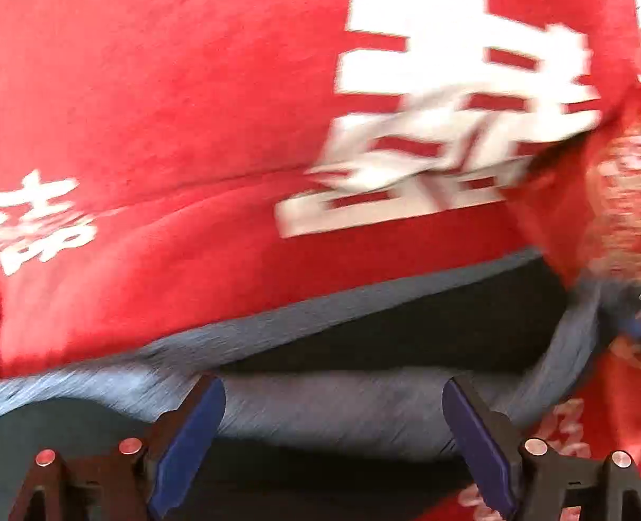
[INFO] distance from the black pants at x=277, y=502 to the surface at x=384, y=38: 0.337 meters
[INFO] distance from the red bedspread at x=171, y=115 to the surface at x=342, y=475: 0.278 meters
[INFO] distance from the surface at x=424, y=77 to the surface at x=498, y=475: 0.260 meters
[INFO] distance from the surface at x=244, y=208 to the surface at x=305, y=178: 0.062 meters
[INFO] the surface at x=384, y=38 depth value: 0.194 meters
